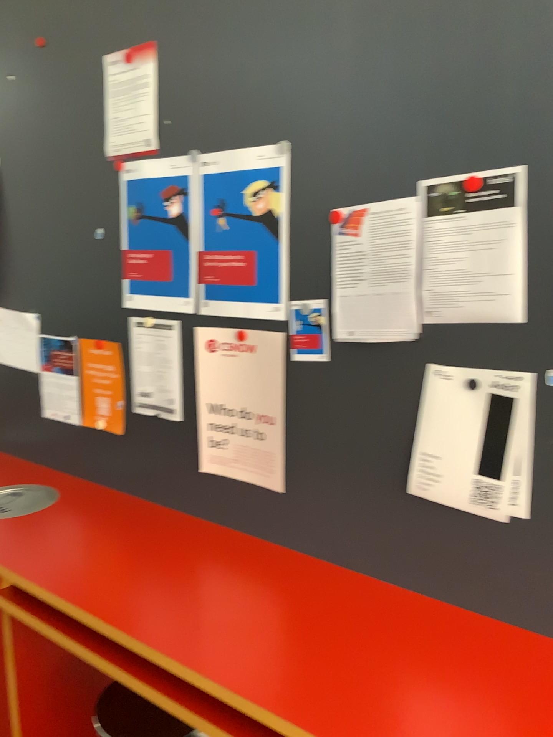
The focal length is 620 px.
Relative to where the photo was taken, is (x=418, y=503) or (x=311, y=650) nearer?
(x=311, y=650)

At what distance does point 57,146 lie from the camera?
1.94 meters

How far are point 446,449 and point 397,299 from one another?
0.34 meters

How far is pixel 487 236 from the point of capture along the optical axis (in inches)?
47.8

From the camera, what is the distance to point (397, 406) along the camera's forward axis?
1371 mm

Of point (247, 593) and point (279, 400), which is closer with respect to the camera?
point (247, 593)

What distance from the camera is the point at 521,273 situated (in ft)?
3.88

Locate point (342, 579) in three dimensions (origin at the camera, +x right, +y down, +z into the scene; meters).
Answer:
(0.16, 0.52, 1.47)

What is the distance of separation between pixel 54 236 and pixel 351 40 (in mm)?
1151

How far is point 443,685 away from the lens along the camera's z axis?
1.10 metres

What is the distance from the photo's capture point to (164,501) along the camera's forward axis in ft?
6.06

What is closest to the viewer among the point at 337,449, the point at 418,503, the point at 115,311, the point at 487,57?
the point at 487,57

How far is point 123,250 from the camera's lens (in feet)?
5.94

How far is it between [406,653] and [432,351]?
60 cm

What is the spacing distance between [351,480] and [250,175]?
0.78 meters

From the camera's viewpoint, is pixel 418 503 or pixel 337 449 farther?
pixel 337 449

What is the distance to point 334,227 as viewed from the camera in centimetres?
140

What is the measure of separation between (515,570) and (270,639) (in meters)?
0.52

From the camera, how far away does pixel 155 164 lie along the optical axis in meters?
1.70

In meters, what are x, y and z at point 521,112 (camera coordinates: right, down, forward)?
(0.46, -0.46, 1.15)

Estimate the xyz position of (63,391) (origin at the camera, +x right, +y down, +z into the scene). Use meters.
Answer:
(-0.72, 0.11, 2.09)

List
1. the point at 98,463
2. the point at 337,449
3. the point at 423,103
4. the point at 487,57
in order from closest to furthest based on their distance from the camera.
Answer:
1. the point at 487,57
2. the point at 423,103
3. the point at 337,449
4. the point at 98,463

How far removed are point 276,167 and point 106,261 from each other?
675 mm
